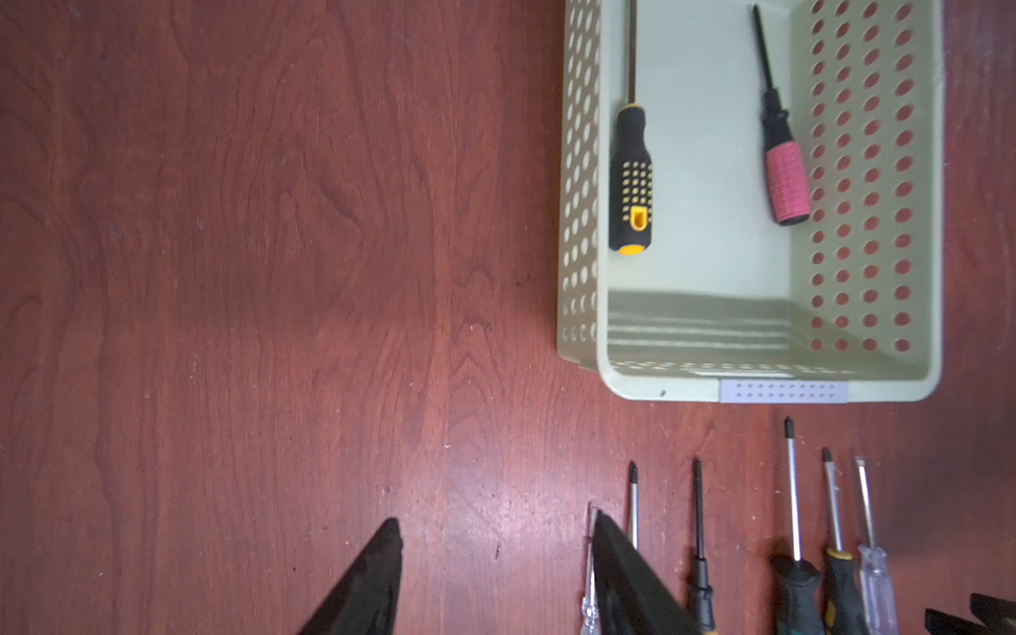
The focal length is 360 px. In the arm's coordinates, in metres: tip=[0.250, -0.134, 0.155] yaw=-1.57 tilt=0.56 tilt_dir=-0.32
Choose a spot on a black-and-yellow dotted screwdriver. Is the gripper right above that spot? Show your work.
Black-and-yellow dotted screwdriver: pixel (629, 164)
Spot straight below the gripper: (460, 415)
Gap right in the image ≈ 0.108 m
Gap up in the image ≈ 0.153 m
Image right, in the arm's axes = (cos(yaw), sin(yaw)) = (cos(-1.57), sin(-1.57)) = (0.001, -1.000)
Image up, in the arm's axes = (-sin(yaw), cos(yaw)) = (1.000, 0.001)
Move = gap right * image right + gap up * image up = 0.108 * (0.001, -1.000) + 0.153 * (1.000, 0.001) = (0.153, -0.108) m
New position = tip + move = (0.250, -0.134) + (0.153, -0.108) = (0.403, -0.242) m
Length of the move = sqrt(0.153^2 + (-0.108)^2) = 0.187 m
Lined up (within 0.02 m)? 0.187 >= 0.02, so no
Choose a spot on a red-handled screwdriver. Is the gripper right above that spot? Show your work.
Red-handled screwdriver: pixel (785, 164)
Spot straight below the gripper: (460, 415)
Gap right in the image ≈ 0.239 m
Gap up in the image ≈ 0.168 m
Image right, in the arm's axes = (cos(yaw), sin(yaw)) = (cos(-1.57), sin(-1.57)) = (0.001, -1.000)
Image up, in the arm's axes = (-sin(yaw), cos(yaw)) = (1.000, 0.001)
Move = gap right * image right + gap up * image up = 0.239 * (0.001, -1.000) + 0.168 * (1.000, 0.001) = (0.168, -0.239) m
New position = tip + move = (0.250, -0.134) + (0.168, -0.239) = (0.418, -0.373) m
Length of the move = sqrt(0.168^2 + (-0.239)^2) = 0.292 m
Lined up (within 0.02 m)? 0.292 >= 0.02, so no
